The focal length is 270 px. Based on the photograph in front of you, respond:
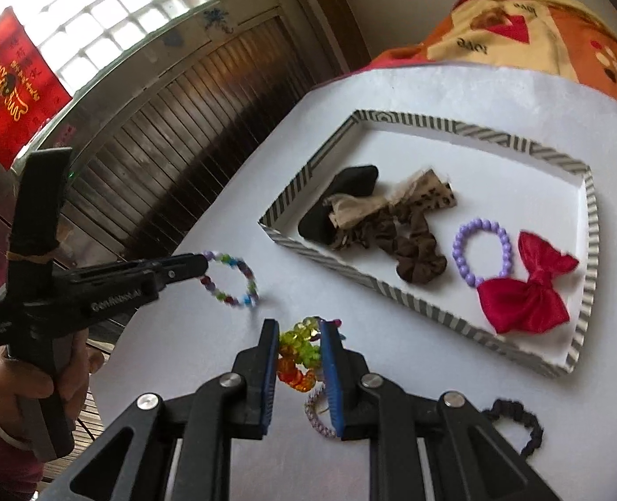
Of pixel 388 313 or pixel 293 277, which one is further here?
pixel 293 277

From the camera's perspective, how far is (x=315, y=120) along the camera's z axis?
0.430 meters

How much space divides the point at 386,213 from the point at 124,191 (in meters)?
0.430

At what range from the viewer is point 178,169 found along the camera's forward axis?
1.516 ft

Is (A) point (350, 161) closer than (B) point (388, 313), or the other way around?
(B) point (388, 313)

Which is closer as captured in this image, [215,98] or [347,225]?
[347,225]

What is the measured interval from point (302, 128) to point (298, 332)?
40.3cm

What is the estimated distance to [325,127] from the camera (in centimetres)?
41.2

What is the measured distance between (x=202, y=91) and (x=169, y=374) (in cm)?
49.2

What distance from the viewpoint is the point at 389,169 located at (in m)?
0.312

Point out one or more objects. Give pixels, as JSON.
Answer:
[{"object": "black scrunchie", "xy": [516, 426]}, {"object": "pale coiled tie", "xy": [320, 417]}]

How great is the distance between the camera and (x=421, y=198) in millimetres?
248

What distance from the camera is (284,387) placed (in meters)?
0.218

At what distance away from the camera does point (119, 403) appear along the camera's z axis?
10.70 inches

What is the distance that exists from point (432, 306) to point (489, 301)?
0.051m

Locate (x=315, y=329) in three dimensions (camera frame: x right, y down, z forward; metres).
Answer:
(0.003, 0.036, 0.121)

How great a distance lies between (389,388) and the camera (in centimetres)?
6.9

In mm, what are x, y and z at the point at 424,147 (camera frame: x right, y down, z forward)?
(149, -132, 308)
